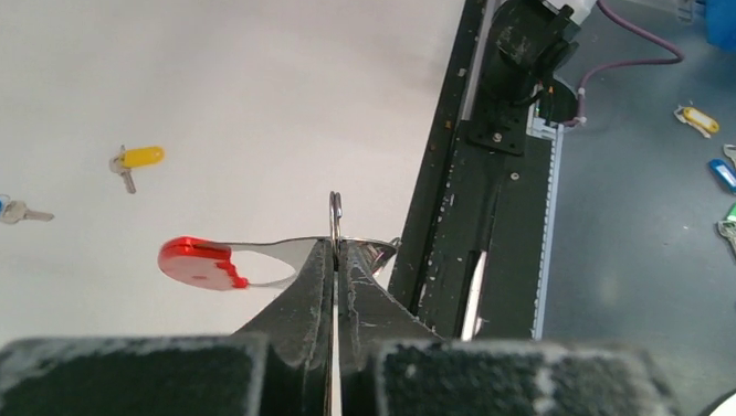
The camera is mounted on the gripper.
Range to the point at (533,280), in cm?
51.9 centimeters

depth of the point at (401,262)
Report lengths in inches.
20.5 inches

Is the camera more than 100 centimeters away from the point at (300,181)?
no

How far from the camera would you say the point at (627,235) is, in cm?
55.9 centimeters

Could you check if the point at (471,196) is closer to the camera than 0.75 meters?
yes

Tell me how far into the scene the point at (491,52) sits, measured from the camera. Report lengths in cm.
65.4 centimeters

